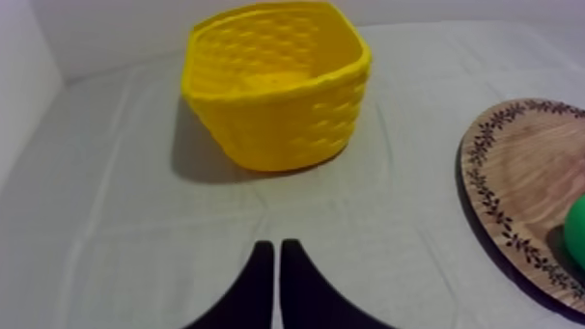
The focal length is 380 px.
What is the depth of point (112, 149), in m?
0.513
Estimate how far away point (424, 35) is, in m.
0.616
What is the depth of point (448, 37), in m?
0.602
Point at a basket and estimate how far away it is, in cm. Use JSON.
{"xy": [280, 91], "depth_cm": 32.1}
